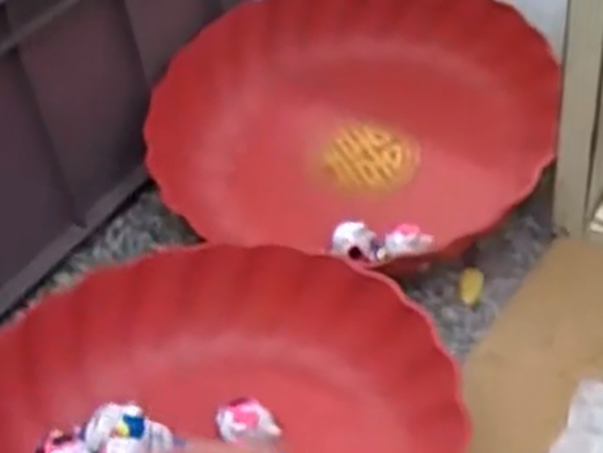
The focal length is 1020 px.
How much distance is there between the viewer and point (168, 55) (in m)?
0.65

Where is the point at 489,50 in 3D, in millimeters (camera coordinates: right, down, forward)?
(119, -112, 641)

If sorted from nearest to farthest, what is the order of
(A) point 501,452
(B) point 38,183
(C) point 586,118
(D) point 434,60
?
1. (A) point 501,452
2. (C) point 586,118
3. (B) point 38,183
4. (D) point 434,60

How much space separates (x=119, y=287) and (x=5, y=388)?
74 millimetres

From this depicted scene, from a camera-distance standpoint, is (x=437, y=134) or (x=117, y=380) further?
(x=437, y=134)

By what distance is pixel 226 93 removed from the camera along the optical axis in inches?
26.31

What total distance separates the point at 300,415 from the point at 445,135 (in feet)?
0.71

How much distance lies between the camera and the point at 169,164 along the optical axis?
0.61 meters

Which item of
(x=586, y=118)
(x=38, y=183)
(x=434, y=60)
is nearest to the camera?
(x=586, y=118)

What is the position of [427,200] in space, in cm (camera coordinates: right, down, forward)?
(7.6, -1.5, 61.2)

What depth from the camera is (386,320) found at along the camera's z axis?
0.49 metres

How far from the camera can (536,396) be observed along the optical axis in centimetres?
48.5

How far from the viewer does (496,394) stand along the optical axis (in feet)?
1.60

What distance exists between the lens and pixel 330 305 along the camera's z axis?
51.6 cm

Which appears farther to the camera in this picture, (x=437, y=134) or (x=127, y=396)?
(x=437, y=134)

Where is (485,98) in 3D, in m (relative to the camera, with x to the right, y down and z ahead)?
(0.115, -0.080, 0.631)

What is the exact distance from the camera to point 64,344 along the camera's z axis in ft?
1.73

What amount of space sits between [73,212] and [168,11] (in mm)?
135

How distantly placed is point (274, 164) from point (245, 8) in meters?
0.12

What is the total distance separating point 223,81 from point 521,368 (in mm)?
287

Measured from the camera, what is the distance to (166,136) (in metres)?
0.63

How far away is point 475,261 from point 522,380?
10.5cm

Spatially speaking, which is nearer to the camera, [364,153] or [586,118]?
[586,118]
